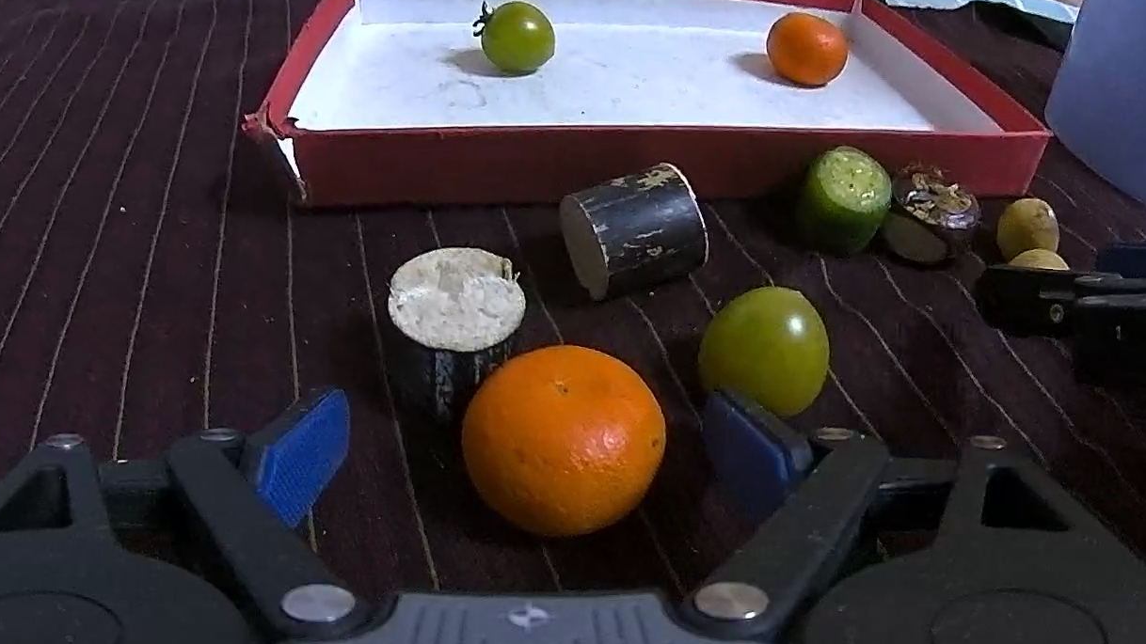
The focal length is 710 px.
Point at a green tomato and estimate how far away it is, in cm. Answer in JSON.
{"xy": [515, 32], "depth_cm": 31.9}
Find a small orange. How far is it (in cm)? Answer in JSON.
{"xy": [562, 434], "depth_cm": 13.4}
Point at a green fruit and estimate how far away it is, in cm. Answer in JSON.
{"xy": [766, 346], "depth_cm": 16.1}
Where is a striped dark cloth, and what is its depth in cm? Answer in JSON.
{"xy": [44, 240], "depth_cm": 22.0}
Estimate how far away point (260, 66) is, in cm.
34.4
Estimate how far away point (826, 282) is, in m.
0.219
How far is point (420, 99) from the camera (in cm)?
30.9
